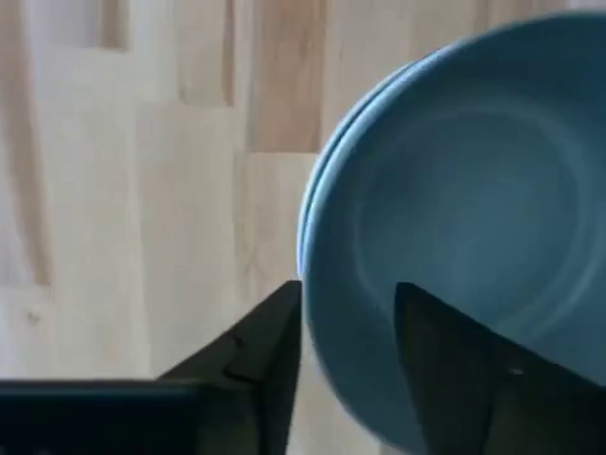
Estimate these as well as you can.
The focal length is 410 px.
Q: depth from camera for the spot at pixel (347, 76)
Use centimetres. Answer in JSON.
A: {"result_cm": 20.7}
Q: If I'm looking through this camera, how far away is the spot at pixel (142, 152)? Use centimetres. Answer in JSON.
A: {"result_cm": 20.2}
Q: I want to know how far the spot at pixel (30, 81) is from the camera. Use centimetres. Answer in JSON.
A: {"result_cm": 18.9}
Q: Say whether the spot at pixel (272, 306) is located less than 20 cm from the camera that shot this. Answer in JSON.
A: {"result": true}
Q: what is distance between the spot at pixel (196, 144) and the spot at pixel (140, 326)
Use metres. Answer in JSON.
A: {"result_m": 0.101}
